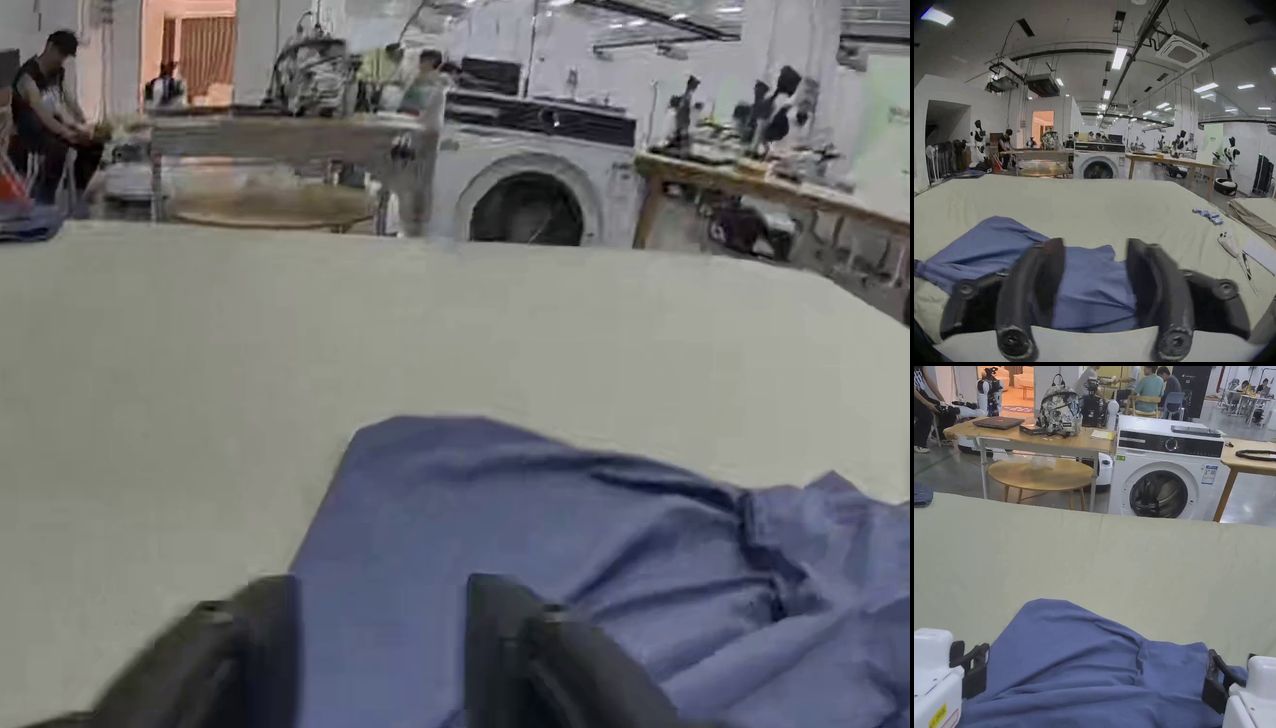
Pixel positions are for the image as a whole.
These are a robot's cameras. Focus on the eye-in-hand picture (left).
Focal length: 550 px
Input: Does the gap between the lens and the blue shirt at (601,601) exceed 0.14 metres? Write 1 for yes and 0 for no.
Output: 1
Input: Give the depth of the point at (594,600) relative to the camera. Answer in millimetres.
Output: Estimated at 328 millimetres.
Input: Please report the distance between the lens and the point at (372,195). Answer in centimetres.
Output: The camera is 191.6 centimetres from the point at (372,195).
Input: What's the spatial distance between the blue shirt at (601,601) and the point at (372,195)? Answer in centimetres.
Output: Estimated: 180.1 centimetres.
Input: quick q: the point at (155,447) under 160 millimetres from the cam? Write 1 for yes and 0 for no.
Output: 0
